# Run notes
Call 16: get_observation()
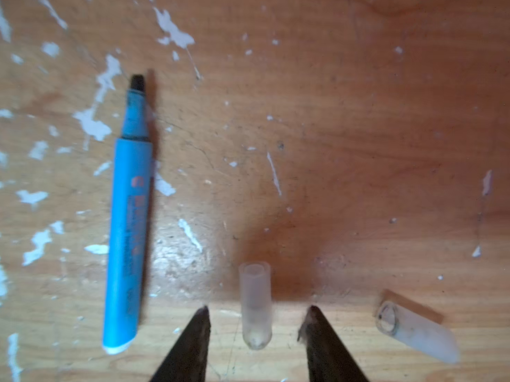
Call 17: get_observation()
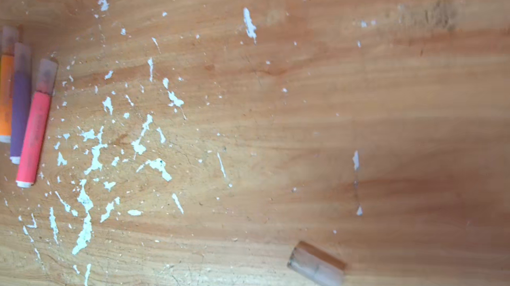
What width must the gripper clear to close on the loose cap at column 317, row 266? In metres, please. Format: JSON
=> {"value_m": 0.023}
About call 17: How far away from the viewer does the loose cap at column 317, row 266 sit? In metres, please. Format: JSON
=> {"value_m": 0.180}
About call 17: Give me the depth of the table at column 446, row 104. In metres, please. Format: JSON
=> {"value_m": 0.175}
